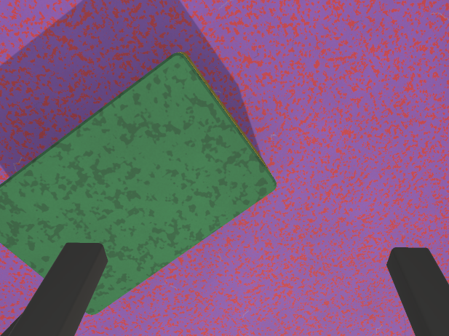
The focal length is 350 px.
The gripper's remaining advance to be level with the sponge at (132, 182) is 5.6 cm.
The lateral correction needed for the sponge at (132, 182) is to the left.
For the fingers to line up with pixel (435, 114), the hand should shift 10.9 cm right.
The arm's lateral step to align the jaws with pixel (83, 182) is 7.0 cm left.
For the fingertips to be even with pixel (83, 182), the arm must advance 5.4 cm.
